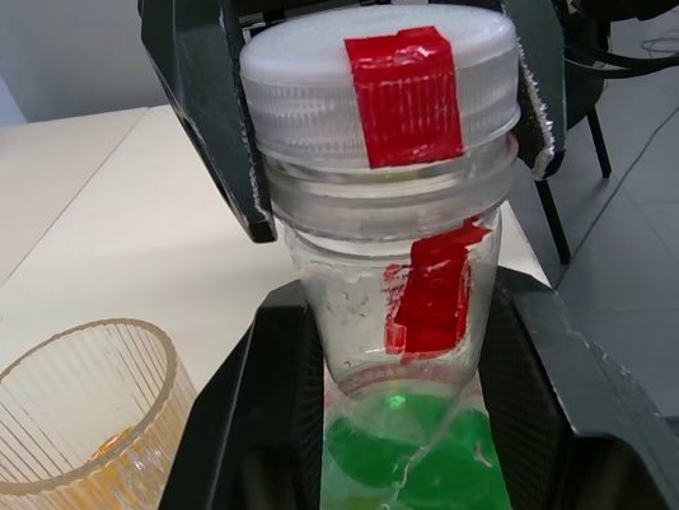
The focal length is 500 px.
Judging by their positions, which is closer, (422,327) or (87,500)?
(422,327)

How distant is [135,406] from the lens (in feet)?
0.72

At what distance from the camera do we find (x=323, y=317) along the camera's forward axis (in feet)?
0.25

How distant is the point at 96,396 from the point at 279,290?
0.17 m

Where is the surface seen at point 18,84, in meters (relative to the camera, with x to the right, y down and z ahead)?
(-0.497, -0.264, 0.770)

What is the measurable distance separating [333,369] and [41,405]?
0.517 ft

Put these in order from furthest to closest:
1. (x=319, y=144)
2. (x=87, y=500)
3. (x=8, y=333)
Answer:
1. (x=8, y=333)
2. (x=87, y=500)
3. (x=319, y=144)

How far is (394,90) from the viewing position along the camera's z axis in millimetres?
55

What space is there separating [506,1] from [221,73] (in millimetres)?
44

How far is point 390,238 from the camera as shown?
0.06m

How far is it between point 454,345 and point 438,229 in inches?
0.83

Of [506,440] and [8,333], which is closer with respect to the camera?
[506,440]

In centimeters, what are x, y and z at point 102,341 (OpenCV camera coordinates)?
(-9.5, 3.4, 20.2)

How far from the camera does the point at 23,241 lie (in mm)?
450

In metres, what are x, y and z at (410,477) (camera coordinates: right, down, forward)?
(0.014, 0.045, 0.104)

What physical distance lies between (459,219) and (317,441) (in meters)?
0.04

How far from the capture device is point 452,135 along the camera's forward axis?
0.06m

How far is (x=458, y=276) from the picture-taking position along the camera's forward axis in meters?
0.07

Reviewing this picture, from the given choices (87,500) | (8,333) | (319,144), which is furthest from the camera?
(8,333)

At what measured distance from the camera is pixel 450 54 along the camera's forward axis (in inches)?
2.19

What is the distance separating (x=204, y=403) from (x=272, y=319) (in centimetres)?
1.4

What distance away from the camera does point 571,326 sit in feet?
0.21

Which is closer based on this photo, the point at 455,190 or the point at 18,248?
the point at 455,190
